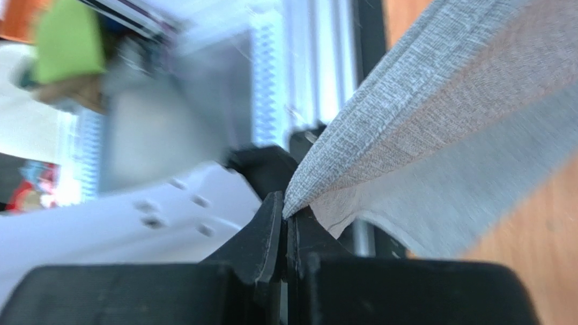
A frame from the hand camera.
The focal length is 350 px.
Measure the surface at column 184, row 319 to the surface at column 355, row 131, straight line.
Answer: Roughly 10.9 centimetres in a straight line.
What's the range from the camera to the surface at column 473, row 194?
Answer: Close to 29.2 centimetres.
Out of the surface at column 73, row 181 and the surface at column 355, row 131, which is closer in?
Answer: The surface at column 355, row 131 is closer.
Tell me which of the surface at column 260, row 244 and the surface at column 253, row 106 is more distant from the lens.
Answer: The surface at column 253, row 106, by depth.
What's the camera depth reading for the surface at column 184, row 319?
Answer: Looks like 3.1 centimetres.
